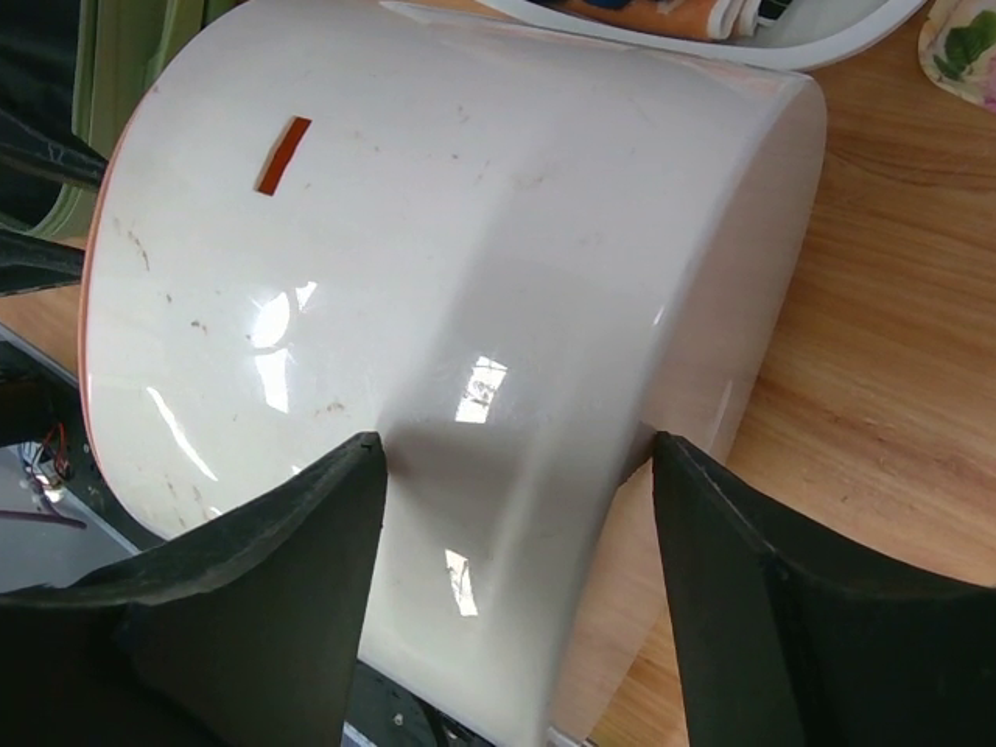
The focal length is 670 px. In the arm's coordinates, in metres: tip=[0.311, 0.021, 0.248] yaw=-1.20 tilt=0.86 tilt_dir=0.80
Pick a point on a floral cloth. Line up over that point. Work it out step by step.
Floral cloth: at (988, 39)
Where the gripper would land: (491, 450)
Offset right in the picture ≈ 0.119 m
Offset up in the picture ≈ 0.140 m
Picture right, in the arm's axes = (cos(yaw), sin(yaw)) = (cos(-1.20), sin(-1.20)) = (0.362, -0.932)
Picture up, in the arm's axes = (-sin(yaw), cos(yaw)) = (0.932, 0.362)
Move = offset right × picture right + offset up × picture up = 0.119 × (0.362, -0.932) + 0.140 × (0.932, 0.362) = (0.174, -0.060) m
Target = tip + move = (0.311, 0.021) + (0.174, -0.060) = (0.485, -0.039) m
Length of the move = √(0.174² + (-0.060)²) = 0.184 m
Lined up before the move (within 0.02 m)? 0.184 ≥ 0.02, so no
